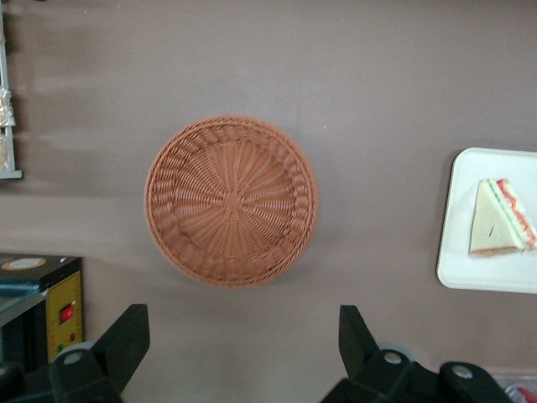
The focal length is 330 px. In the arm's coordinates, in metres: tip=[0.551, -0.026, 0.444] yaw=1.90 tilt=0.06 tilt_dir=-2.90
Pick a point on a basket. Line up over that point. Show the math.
Basket: pixel (232, 200)
Going straight down, the gripper lands at: (261, 209)
Error right in the image ≈ -0.051 m
Error up in the image ≈ 0.017 m
Image right, in the arm's axes = (cos(yaw), sin(yaw)) = (cos(1.90), sin(1.90)) = (-0.323, 0.946)
Image up, in the arm's axes = (-sin(yaw), cos(yaw)) = (-0.946, -0.323)
Move = error right * image right + error up * image up = -0.051 * (-0.323, 0.946) + 0.017 * (-0.946, -0.323) = (0.000, -0.054) m
Goal = tip + move = (0.551, -0.026) + (0.000, -0.054) = (0.551, -0.080) m
Length of the move = sqrt(0.000^2 + (-0.054)^2) = 0.054 m
Lined up before the move (within 0.02 m)? 0.054 >= 0.02, so no
